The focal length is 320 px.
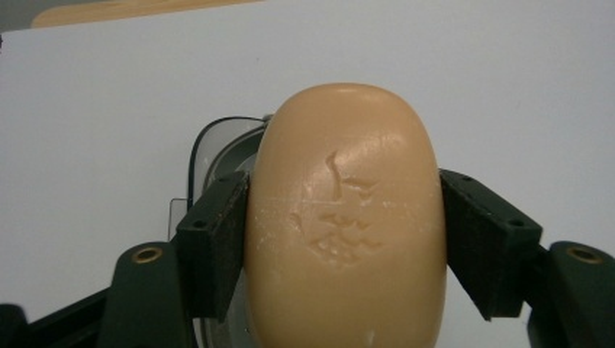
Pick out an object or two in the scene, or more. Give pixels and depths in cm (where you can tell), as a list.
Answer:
- clear soap dish (218, 145)
- tan soap bar (347, 224): 7.8 cm

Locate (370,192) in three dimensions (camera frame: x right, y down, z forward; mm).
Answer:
(16, 5, 81)

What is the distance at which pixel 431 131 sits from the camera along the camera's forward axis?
230 millimetres

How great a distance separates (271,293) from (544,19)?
392 millimetres

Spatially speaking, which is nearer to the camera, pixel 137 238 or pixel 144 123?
pixel 137 238

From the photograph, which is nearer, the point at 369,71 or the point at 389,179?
the point at 389,179

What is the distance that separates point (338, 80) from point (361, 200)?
0.195 metres

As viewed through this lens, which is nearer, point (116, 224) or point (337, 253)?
point (337, 253)

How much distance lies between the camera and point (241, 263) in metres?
0.086

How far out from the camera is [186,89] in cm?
24.5

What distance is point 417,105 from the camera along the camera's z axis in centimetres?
24.3

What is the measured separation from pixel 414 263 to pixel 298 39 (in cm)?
25.4

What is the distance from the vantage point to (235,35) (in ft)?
0.932

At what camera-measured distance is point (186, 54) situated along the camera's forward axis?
0.268 m

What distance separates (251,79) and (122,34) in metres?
0.133

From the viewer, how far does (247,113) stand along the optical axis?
0.233 meters

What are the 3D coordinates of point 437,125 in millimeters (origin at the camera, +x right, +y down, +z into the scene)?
(96, -36, 233)

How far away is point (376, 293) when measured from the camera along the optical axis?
0.074 metres
